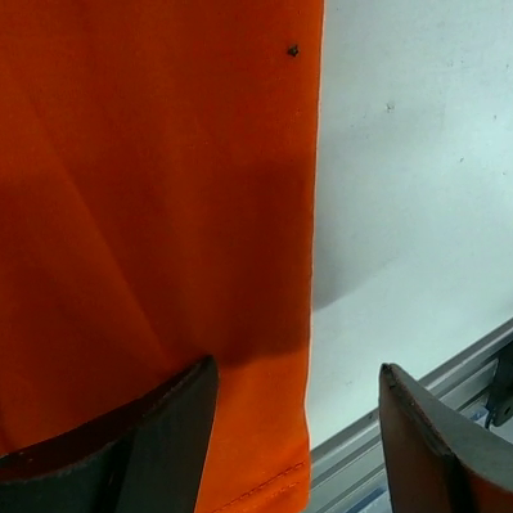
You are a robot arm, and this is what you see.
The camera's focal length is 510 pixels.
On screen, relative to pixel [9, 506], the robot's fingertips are higher.
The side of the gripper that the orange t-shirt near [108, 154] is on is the left.
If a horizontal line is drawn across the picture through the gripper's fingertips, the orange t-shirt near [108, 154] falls above it.
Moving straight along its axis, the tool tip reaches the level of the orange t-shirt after 0.010 metres.
